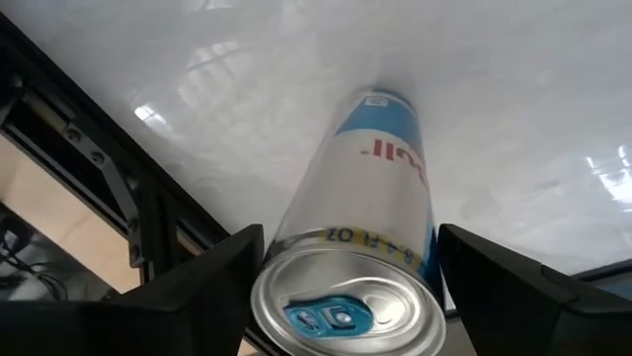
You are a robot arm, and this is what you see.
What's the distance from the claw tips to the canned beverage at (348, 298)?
3.0 centimetres
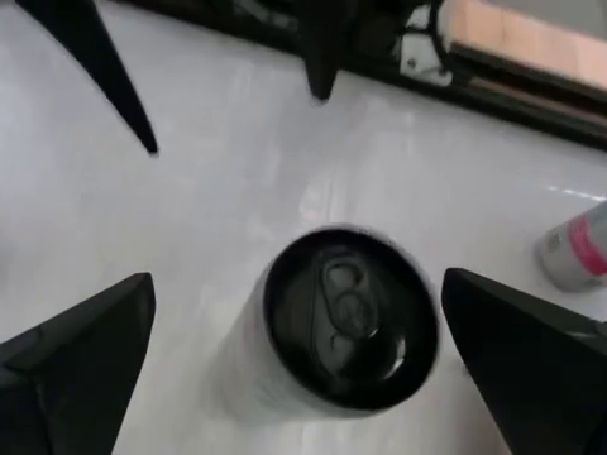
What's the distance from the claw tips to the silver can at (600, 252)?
29.7 centimetres
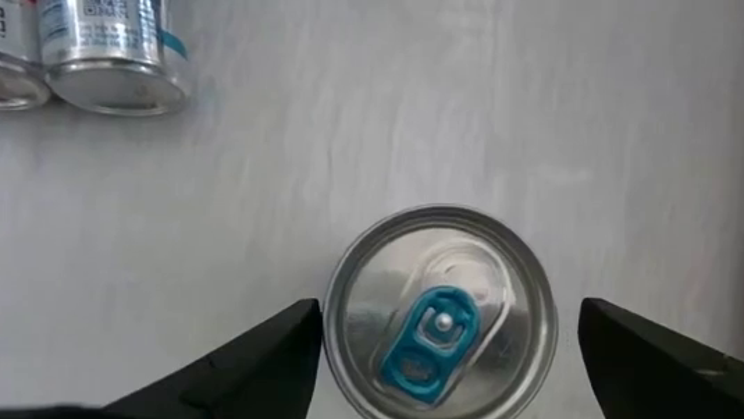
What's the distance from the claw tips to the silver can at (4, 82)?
20.0 centimetres
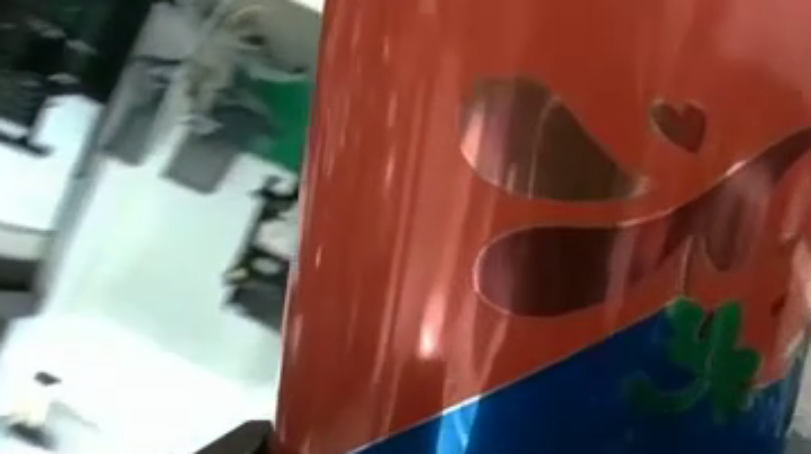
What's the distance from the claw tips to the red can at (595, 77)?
6.2 centimetres
